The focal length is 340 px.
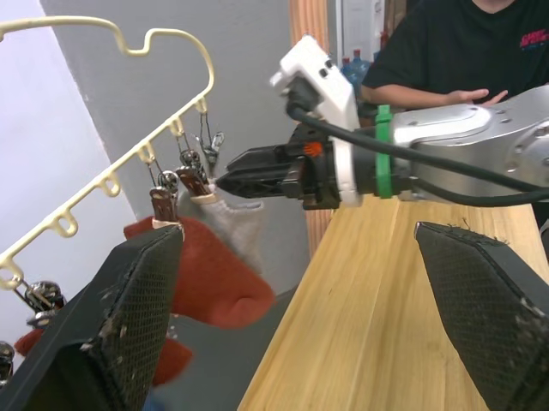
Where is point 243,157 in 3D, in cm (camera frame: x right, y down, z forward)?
(-2.3, -4.3, 27.6)

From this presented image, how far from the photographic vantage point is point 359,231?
0.52m

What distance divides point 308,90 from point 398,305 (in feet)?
0.96

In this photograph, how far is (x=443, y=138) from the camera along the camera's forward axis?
206mm

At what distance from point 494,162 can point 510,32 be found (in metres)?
0.93

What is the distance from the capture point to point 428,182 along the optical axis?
0.707 ft

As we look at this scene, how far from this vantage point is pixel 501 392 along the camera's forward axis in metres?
0.07

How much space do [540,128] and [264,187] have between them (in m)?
0.18

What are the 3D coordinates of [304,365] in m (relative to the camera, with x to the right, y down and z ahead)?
(0.033, 0.161, 0.355)

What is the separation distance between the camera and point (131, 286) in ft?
0.22

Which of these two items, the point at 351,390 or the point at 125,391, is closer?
the point at 125,391

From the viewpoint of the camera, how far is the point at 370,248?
484 millimetres

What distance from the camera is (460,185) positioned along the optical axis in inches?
8.25

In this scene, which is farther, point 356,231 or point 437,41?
point 437,41

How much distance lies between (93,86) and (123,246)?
2.959 ft

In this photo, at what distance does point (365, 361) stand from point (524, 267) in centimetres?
31.7

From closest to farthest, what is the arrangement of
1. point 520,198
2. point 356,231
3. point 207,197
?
point 520,198
point 207,197
point 356,231

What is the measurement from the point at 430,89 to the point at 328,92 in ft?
2.93

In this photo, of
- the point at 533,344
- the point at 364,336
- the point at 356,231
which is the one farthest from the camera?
the point at 356,231

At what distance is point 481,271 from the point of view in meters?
0.07

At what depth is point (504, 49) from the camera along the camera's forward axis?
0.88 m

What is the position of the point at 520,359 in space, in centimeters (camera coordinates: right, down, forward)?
(4.6, 2.7, 6.2)
